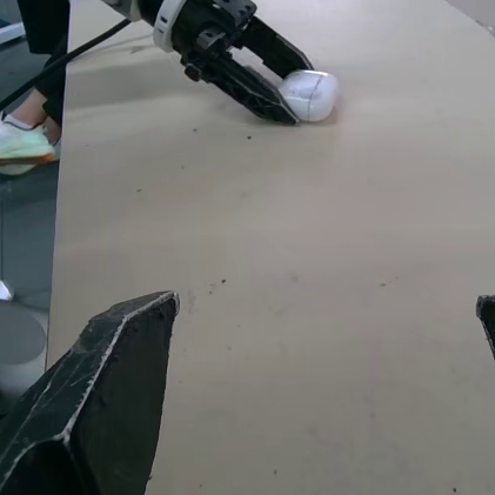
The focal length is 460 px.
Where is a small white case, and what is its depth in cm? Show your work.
Location: (310, 95)
Endpoints: (280, 93), (337, 99)
Span in the image = √((337 - 280)² + (99 - 93)²) = 57 px
True span ≈ 4.1 cm
Depth = focal length × true span / span in the image = 460 × 4.1 / 57 = 33.1 cm
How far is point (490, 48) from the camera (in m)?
0.422
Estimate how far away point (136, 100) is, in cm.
36.2
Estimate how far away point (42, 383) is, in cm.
6.3
